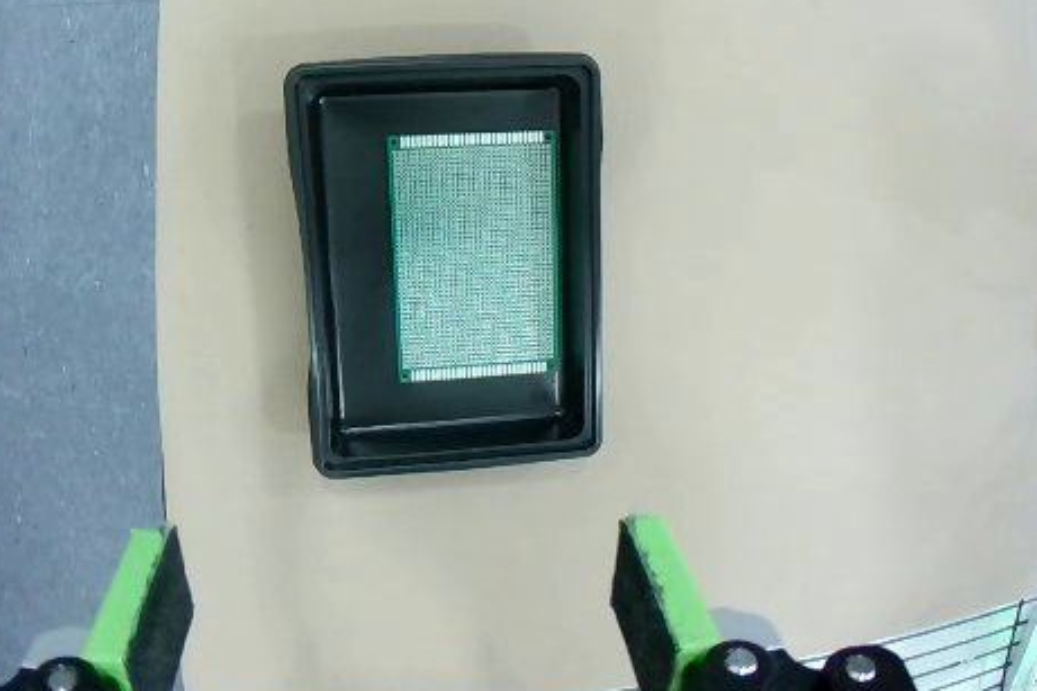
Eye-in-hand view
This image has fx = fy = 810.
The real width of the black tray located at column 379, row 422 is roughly 13.1 centimetres.
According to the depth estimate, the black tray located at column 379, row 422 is 40.0 centimetres from the camera.
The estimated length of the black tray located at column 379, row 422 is 18.9 centimetres.
